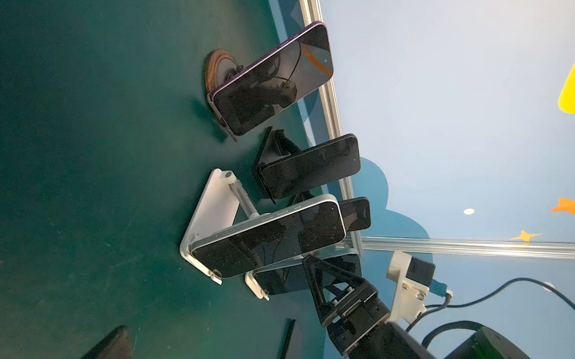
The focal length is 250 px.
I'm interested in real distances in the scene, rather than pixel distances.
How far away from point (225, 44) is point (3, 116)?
0.253m

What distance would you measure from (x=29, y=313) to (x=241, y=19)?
1.272ft

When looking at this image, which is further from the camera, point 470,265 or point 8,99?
point 470,265

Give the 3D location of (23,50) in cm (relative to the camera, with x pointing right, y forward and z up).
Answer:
(-15.6, 12.9, 7.2)

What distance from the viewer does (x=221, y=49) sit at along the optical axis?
309 millimetres

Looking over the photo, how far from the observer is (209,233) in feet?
0.870

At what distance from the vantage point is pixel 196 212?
249mm

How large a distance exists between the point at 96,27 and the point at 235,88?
0.434 ft

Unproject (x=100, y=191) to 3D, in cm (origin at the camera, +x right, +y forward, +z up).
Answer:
(-13.7, 16.7, -0.8)

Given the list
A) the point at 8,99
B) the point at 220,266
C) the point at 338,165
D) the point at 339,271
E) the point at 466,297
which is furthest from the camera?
the point at 466,297

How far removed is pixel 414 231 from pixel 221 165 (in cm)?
78.6

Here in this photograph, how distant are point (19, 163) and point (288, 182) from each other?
1.033ft

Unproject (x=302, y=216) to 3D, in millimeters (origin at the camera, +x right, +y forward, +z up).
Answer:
(12, 225, -32)

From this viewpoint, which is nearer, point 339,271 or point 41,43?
point 41,43

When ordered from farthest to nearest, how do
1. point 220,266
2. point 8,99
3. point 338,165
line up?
1. point 338,165
2. point 220,266
3. point 8,99

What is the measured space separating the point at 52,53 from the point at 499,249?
1086 mm

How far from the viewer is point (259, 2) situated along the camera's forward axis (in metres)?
0.422

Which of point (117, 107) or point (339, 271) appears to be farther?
point (339, 271)

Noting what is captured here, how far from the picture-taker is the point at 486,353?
0.218 meters

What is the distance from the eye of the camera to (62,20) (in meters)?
0.148

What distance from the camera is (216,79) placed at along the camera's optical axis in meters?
0.293

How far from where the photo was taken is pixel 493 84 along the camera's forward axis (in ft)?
1.725

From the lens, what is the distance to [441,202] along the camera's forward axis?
0.767 metres
